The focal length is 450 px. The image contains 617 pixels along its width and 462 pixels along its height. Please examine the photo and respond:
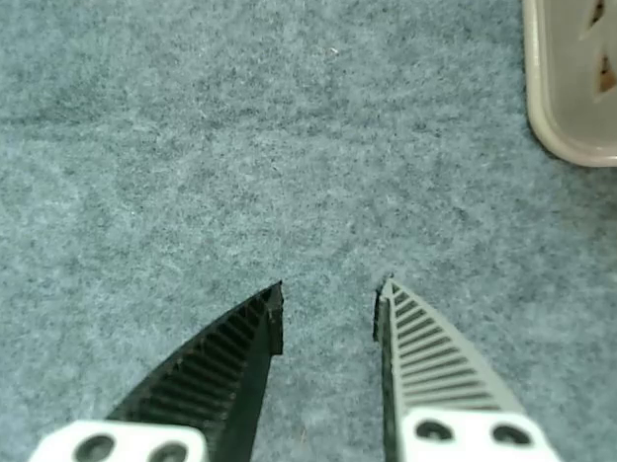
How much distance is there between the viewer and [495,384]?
0.085 metres

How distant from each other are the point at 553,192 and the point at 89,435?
0.126 m

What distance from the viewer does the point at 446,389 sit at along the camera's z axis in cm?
8.4

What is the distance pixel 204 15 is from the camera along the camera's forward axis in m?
0.141

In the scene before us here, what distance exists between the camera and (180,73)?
14.1 cm

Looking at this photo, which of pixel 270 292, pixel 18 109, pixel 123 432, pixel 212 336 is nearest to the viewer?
pixel 123 432

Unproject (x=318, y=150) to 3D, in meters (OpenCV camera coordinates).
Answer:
(0.003, -0.024, 0.135)

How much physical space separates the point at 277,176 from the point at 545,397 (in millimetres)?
97

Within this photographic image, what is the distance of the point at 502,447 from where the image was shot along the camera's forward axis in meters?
0.071

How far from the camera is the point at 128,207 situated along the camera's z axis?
0.141m

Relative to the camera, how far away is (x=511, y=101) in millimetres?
131

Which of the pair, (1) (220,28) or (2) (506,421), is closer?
(2) (506,421)

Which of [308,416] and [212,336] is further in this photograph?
[308,416]

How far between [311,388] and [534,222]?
7.9 centimetres

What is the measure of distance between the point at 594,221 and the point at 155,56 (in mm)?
140

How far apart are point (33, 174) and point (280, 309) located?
0.095 metres

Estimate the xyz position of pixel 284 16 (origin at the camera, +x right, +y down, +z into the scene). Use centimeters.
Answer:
(-0.7, -6.7, 13.9)

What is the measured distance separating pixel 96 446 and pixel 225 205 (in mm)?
80

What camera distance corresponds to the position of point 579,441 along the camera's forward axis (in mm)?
120

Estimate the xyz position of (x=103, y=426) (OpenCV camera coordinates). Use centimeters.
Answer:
(-3.2, 3.1, 7.0)

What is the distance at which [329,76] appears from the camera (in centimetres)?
13.7

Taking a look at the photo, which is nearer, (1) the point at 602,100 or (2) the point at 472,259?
(1) the point at 602,100

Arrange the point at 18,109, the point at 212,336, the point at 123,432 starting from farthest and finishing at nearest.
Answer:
1. the point at 18,109
2. the point at 212,336
3. the point at 123,432
